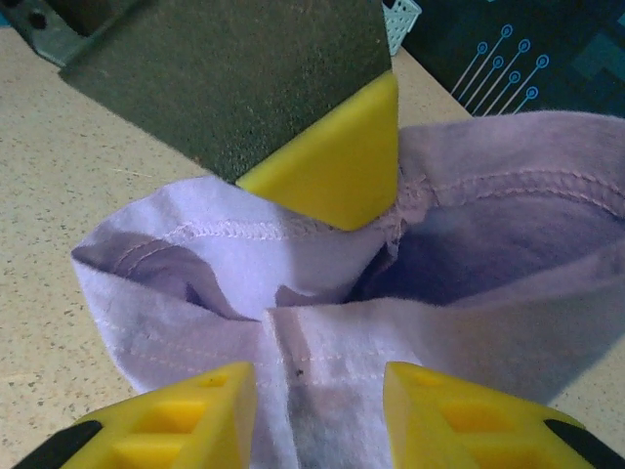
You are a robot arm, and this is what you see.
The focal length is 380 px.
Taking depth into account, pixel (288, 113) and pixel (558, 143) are 6.1cm apart.
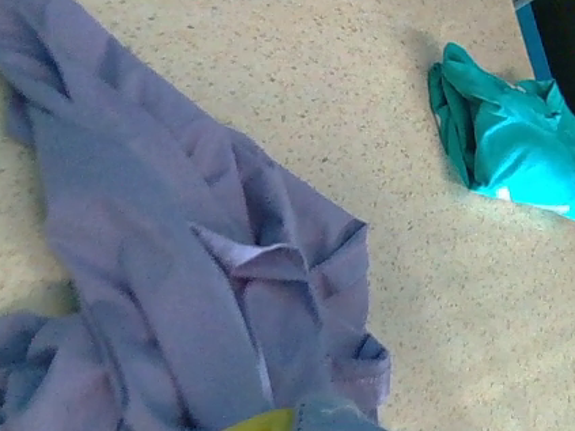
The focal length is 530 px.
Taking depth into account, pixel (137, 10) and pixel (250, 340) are 23.5cm apart.
